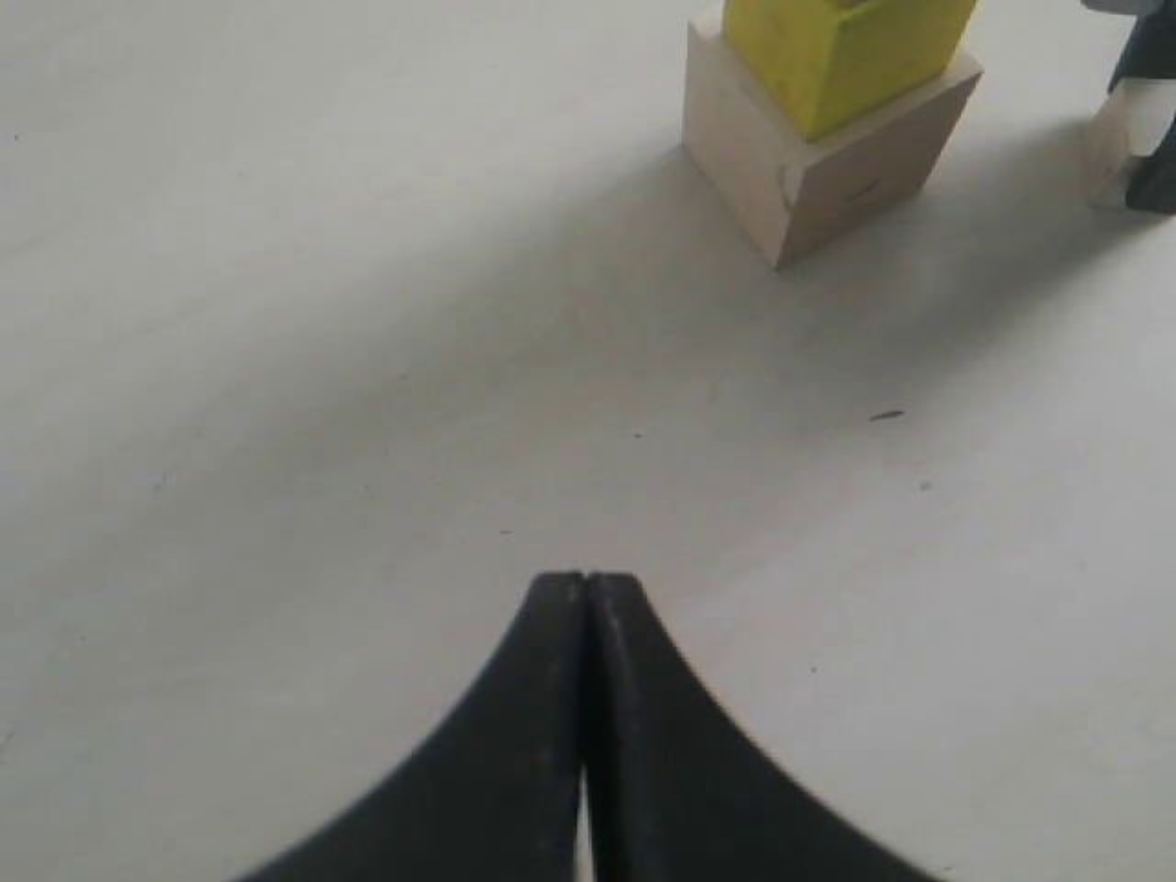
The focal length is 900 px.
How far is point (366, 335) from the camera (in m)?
0.403
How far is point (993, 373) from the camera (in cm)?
37.7
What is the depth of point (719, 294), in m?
0.398
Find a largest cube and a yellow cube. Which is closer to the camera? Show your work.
Largest cube: pixel (798, 192), depth ≈ 34.1 cm
Yellow cube: pixel (831, 59), depth ≈ 28.9 cm
Compare the depths: 28.9 < 34.1
Closer to the camera: yellow cube
